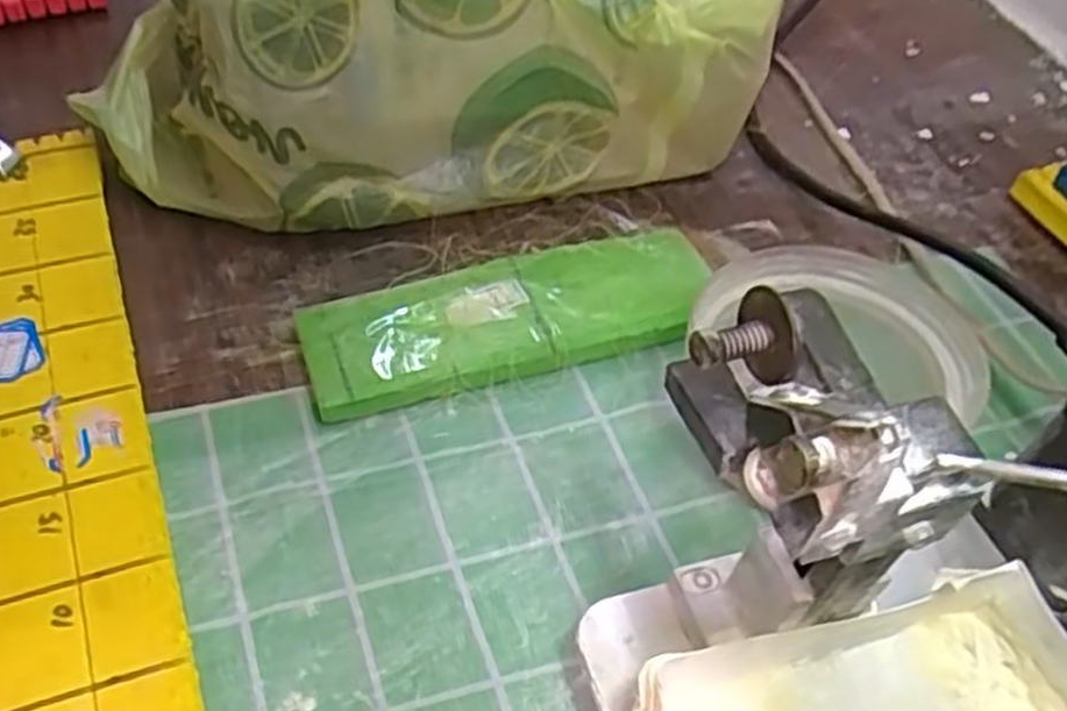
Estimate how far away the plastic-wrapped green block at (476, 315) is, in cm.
38.8
